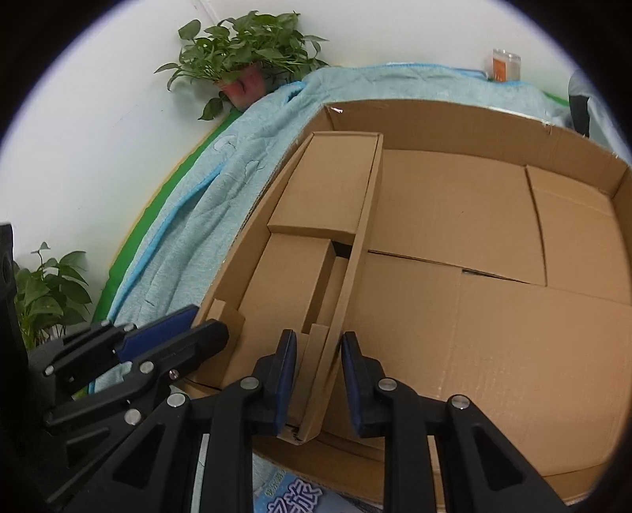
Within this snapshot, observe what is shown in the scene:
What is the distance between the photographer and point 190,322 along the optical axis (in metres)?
0.135

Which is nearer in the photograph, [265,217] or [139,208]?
[265,217]

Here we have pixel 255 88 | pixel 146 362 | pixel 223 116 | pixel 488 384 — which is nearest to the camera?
pixel 146 362

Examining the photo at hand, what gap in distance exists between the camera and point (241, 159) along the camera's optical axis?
1.274 ft

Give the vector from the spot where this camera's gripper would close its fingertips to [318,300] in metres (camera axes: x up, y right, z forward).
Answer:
(0.018, 0.000, 0.027)

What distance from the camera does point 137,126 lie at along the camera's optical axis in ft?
1.485

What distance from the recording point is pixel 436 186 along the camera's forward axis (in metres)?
0.243

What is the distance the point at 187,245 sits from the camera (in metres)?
0.337

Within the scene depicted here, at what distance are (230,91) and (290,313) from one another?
0.788 metres

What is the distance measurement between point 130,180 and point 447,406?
0.782 m

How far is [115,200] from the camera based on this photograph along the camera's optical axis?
472mm

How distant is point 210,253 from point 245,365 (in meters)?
0.231

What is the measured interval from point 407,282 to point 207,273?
0.820 feet

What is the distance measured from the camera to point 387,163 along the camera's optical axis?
28.7cm

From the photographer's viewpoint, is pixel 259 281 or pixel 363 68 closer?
pixel 259 281

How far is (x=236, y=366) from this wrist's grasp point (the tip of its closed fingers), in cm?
5.7

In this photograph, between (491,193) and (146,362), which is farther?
(491,193)

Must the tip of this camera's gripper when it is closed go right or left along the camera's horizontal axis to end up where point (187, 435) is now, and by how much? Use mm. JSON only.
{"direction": "left", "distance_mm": 41}

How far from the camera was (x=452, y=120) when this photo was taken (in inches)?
8.83

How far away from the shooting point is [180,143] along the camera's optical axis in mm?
610

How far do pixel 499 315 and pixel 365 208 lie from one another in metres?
0.146

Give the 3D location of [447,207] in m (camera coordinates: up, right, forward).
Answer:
(0.068, 0.138, 0.226)

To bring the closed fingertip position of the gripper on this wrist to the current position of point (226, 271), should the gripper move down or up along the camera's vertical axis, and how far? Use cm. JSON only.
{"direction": "up", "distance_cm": 3.7}

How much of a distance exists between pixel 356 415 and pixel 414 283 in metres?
0.155

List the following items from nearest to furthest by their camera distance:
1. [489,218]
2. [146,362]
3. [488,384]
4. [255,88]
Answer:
[146,362], [488,384], [489,218], [255,88]

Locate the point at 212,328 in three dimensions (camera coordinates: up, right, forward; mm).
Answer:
(-31, -57, 121)

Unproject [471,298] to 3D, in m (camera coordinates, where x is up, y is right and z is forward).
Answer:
(-0.024, 0.132, 0.179)
